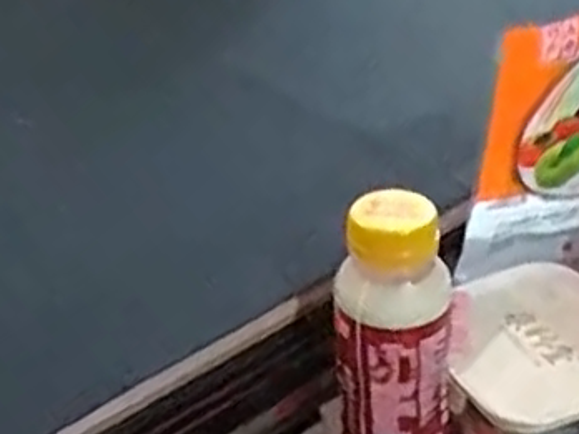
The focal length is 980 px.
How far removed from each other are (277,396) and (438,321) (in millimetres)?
109

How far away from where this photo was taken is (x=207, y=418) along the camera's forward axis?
48.2 cm

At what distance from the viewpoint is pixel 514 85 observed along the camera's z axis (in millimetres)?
477

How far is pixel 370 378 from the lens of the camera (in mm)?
460

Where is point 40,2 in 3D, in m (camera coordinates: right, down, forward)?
(-0.237, -0.205, 0.929)

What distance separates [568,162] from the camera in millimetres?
529

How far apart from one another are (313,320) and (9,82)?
1.814ft

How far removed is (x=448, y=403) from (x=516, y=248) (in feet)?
0.41

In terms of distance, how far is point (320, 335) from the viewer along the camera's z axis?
1.660ft

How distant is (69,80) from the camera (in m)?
0.96

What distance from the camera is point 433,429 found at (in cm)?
48.5

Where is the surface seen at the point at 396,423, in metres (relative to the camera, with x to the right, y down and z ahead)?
(0.052, 0.099, 0.473)

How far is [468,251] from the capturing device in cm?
55.6

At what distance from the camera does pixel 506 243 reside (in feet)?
1.88

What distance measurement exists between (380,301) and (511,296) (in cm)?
14.3

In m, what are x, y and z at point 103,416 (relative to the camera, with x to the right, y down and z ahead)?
(-0.082, 0.088, 0.437)
